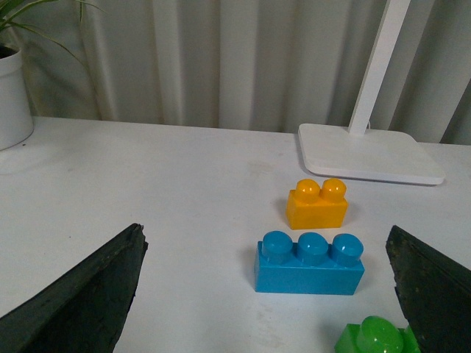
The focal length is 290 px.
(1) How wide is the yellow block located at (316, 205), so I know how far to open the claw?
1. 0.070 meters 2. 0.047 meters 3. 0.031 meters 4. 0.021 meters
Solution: 1. 0.070 meters
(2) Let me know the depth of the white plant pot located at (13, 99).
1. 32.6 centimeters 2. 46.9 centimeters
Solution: 2. 46.9 centimeters
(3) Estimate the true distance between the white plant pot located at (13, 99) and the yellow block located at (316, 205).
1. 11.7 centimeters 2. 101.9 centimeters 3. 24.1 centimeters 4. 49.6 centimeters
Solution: 4. 49.6 centimeters
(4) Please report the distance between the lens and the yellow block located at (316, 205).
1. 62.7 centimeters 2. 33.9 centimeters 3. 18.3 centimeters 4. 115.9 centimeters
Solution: 2. 33.9 centimeters
